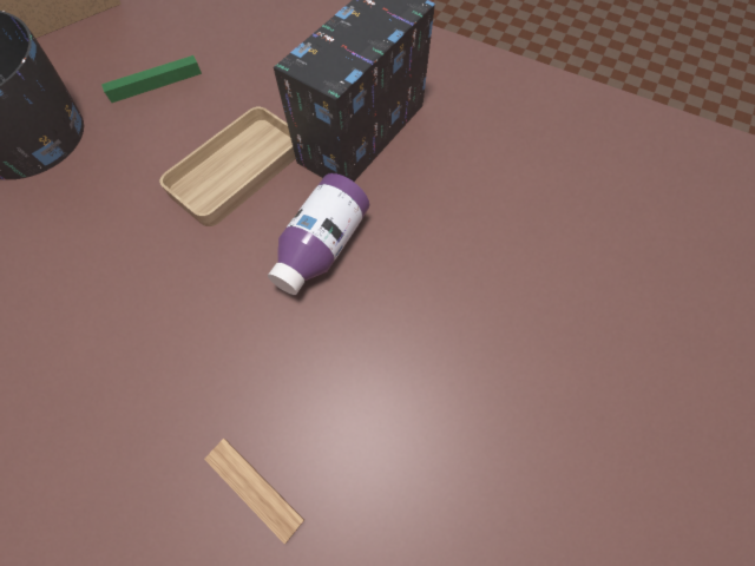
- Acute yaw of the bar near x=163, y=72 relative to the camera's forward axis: 63 degrees
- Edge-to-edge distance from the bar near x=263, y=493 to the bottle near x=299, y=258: 13 centimetres
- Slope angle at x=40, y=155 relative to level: 81 degrees
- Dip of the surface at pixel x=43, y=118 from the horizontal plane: 83 degrees
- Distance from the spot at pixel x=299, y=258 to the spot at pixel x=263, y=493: 19 centimetres
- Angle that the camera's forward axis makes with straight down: 25 degrees
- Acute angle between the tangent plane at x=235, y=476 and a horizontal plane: 0 degrees
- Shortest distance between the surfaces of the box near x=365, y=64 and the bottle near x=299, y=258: 2 centimetres
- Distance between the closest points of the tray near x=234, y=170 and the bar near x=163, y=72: 11 centimetres
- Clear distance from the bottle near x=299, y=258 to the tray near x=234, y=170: 6 centimetres
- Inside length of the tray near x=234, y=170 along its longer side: 14 centimetres
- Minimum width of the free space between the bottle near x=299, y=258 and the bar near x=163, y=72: 25 centimetres
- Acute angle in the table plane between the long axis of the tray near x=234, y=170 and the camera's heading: 40 degrees
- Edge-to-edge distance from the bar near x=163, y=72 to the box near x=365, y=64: 19 centimetres
